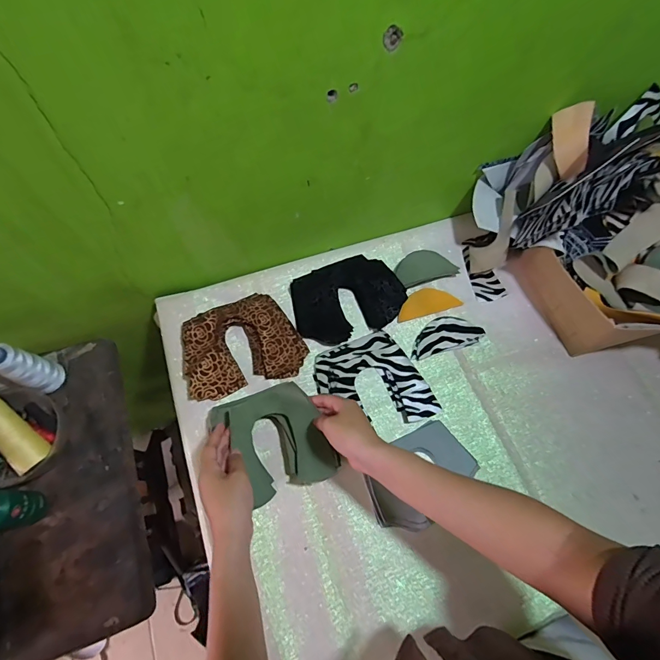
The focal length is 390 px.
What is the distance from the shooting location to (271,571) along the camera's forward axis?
0.496m

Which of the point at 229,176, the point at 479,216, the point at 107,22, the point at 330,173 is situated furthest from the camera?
the point at 479,216

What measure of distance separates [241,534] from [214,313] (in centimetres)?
31.6

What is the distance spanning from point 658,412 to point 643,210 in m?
0.301

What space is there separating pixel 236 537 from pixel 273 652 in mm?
190

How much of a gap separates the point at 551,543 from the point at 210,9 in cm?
53.5

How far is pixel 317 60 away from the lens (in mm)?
381

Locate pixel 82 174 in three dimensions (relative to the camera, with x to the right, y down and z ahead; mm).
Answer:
(-257, -161, 407)

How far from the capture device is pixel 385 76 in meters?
0.415

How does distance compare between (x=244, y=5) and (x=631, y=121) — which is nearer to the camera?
(x=244, y=5)

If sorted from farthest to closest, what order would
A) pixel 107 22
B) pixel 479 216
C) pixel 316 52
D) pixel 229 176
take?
pixel 479 216 → pixel 229 176 → pixel 316 52 → pixel 107 22

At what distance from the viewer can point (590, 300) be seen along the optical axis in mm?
543

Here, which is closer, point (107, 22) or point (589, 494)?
point (107, 22)

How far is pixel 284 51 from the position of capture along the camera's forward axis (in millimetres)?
364

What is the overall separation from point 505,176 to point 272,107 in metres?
0.417

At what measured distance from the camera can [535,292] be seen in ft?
2.073

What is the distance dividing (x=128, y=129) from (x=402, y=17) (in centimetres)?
28.4

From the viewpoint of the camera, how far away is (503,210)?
1.993 ft

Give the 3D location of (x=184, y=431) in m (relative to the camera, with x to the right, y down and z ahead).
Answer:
(-0.205, 0.143, 0.554)

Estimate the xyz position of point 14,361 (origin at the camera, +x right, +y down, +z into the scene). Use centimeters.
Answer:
(-39.7, 3.9, 49.8)

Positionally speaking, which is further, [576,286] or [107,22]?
[576,286]

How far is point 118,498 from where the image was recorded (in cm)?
53.3

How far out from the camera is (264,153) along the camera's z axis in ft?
1.495
